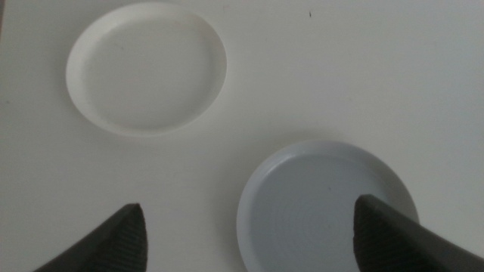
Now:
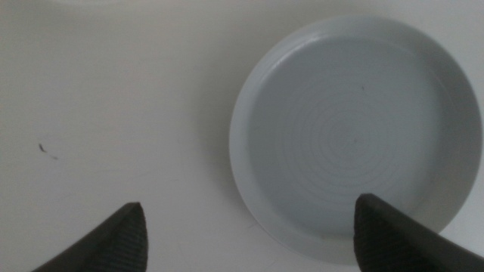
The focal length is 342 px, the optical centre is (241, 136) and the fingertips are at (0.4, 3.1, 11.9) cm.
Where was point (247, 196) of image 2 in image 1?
[250, 267]
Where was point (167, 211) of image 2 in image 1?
out of view
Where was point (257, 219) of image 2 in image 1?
out of view
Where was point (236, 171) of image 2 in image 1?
[241, 249]
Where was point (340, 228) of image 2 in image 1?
out of view
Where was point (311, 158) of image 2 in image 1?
[297, 240]
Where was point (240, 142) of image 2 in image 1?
[244, 228]
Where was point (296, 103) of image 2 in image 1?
[283, 200]
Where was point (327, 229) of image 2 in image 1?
out of view
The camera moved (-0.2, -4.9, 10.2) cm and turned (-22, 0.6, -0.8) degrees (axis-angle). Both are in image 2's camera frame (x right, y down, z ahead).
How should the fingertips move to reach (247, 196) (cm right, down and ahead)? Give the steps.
Match in image 1: (250, 267)
Lens distortion: small
Corrected for the turn = (250, 267) rotated by (22, -0.6, 0.8) degrees = (245, 130)
Shift in y = 130 − 196 = -66 px
Pixels from centre = 130 − 136 = -6 px
Depth = (focal length × move down − pixels from centre × move ahead) ÷ shift = (342 × (-4.9) − (-6) × 10.2) ÷ (-66) = (-1675.8 − (-61.2)) ÷ (-66) = -1614.6 ÷ (-66) = 24.5 cm
Right of the camera = (x − centre x) × depth ÷ focal length = (247 − 241) × 24.5 ÷ 342 = 0.4 cm
Down from the camera = (y − centre y) × depth ÷ focal length = (196 − 136) × 24.5 ÷ 342 = 4.3 cm
Offset = (right, down, depth) − fingertips = (0.4, 4.3, 24.5) − (0.4, 3.1, 11.9) = (0.0, 1.2, 12.6) cm
Is that point where the fingertips would close? no
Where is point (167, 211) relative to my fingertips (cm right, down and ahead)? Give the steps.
Match in image 1: out of view, so can't triangulate
Depth by eye ≈ 26.7 cm
Right of the camera = (x − centre x) × depth ÷ focal length = (167 − 241) × 26.7 ÷ 342 = -5.8 cm
Down from the camera = (y − centre y) × depth ÷ focal length = (211 − 136) × 26.7 ÷ 342 = 5.9 cm
Offset = (right, down, depth) − fingertips = (-5.8, 5.9, 26.7) − (0.4, 3.1, 11.9) = (-6.2, 2.8, 14.8) cm
Is that point where the fingertips would close? no
